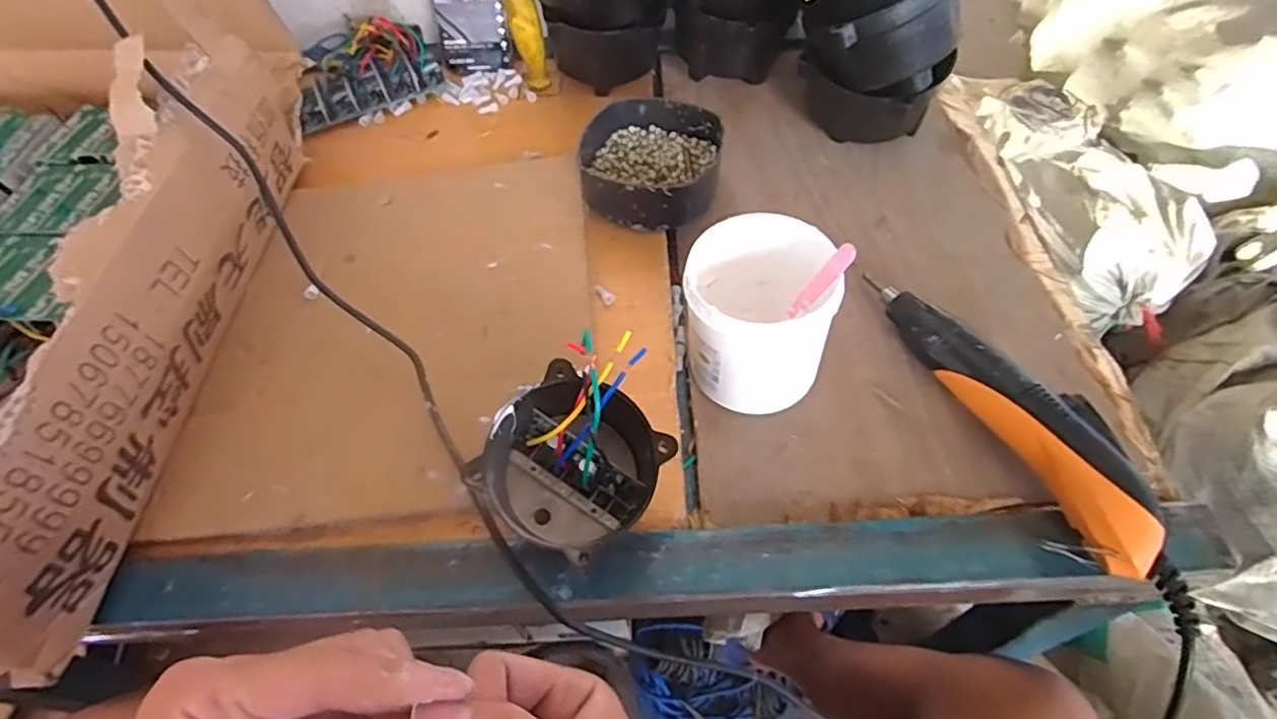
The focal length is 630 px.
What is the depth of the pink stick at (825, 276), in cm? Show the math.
Edges: (854, 245), (789, 319)
True span ≈ 6.1 cm
Apparent span = √((854 − 789)² + (319 − 245)²) = 98 px
Depth = focal length × true span ÷ apparent span = 630 × 6.1 ÷ 98 = 39.2 cm
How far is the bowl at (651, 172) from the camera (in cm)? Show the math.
Edges: (577, 160), (721, 160)
True span ≈ 12.6 cm
Apparent span = 721 − 577 = 144 px
Depth = focal length × true span ÷ apparent span = 630 × 12.6 ÷ 144 = 55.1 cm
